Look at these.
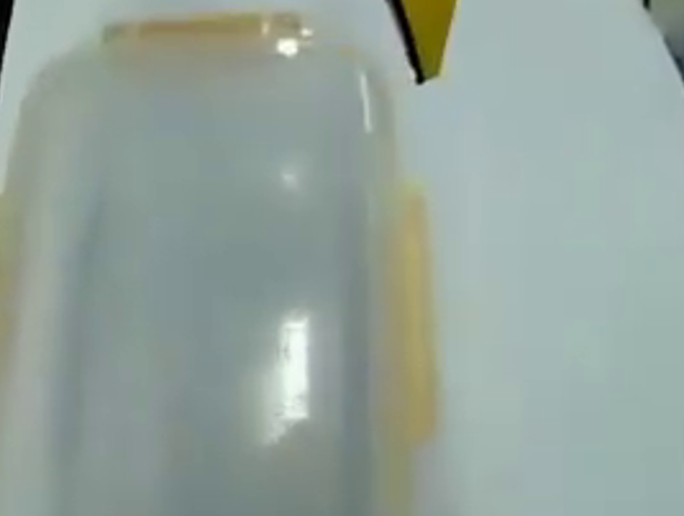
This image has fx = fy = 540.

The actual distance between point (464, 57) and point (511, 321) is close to 129 mm.
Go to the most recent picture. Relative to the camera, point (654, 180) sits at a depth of 238 mm.
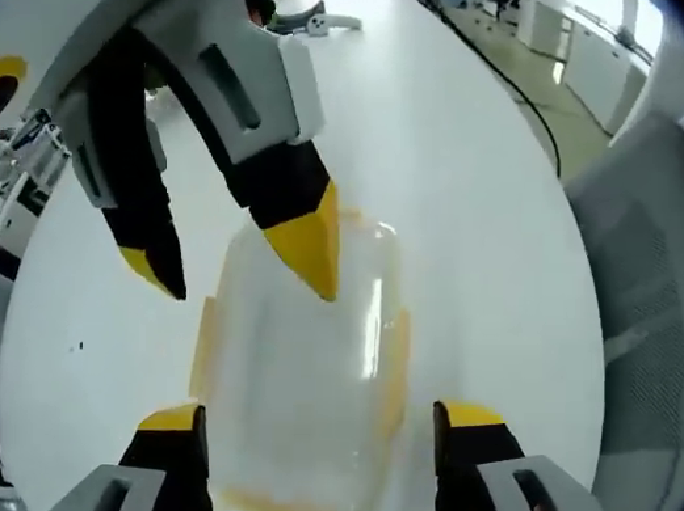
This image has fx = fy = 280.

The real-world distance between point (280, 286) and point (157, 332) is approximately 145 mm.
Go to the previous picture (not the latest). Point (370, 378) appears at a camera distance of 191 mm.
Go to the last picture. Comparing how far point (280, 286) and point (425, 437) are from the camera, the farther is point (280, 286).
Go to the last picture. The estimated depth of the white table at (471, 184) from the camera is 258 mm.
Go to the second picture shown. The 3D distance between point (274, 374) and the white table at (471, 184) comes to 257 mm.
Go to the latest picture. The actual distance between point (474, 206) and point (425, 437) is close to 206 mm.
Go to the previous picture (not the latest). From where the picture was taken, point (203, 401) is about 182 mm away.
